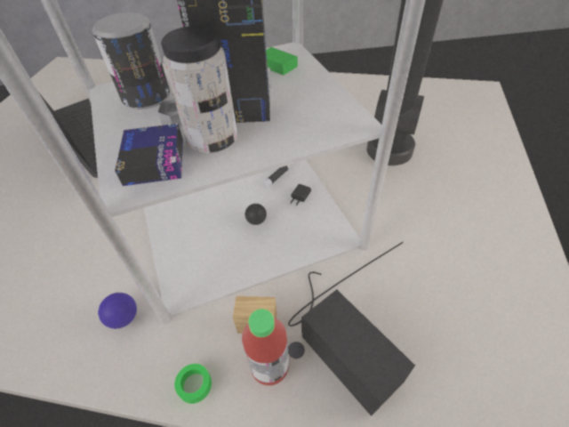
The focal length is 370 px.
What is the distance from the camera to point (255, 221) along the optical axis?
69.2 centimetres

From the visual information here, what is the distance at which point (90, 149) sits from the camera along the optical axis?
2.901 feet

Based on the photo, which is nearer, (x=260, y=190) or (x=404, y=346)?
(x=404, y=346)

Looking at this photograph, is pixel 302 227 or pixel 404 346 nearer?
pixel 404 346

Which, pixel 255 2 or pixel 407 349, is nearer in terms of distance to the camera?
pixel 255 2

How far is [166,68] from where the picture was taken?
39.5 centimetres

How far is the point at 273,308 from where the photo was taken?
547 mm

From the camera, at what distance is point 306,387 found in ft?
1.726

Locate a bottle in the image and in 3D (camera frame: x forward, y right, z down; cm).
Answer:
(266, 348), at (44.4, -2.2, 16.3)

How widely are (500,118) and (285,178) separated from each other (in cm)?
58.0

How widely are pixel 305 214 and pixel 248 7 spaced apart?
0.409 m

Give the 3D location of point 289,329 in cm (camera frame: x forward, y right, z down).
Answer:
(58.4, 0.8, 18.4)

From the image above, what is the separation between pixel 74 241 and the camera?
717mm

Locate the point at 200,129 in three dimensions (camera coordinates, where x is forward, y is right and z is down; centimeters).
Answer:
(43.8, -10.0, -10.0)

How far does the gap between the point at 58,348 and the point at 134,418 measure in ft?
0.563

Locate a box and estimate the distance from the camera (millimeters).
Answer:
(150, 155), 433 millimeters

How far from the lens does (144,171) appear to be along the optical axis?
1.396 feet

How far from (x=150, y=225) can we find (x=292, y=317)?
0.340m

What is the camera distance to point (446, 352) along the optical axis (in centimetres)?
55.1
